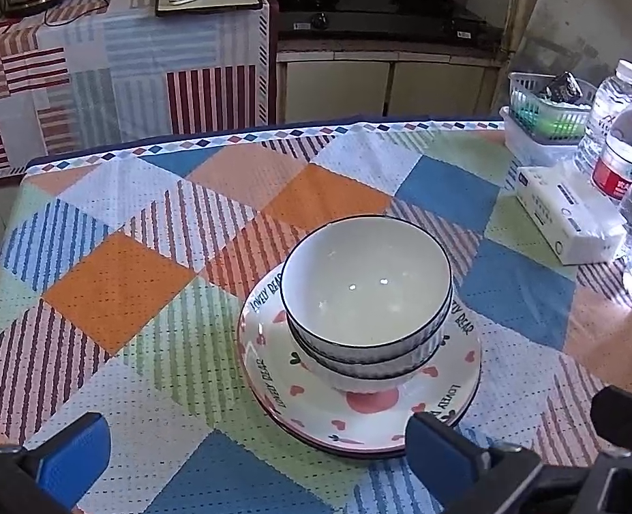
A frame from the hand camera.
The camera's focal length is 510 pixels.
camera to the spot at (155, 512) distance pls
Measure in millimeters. 328 mm
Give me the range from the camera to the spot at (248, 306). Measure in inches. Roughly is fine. 16 in
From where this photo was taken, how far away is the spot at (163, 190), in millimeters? 612 mm
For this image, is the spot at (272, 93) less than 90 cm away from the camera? no
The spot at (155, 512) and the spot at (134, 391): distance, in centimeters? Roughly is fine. 11 cm
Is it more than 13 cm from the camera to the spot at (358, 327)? yes
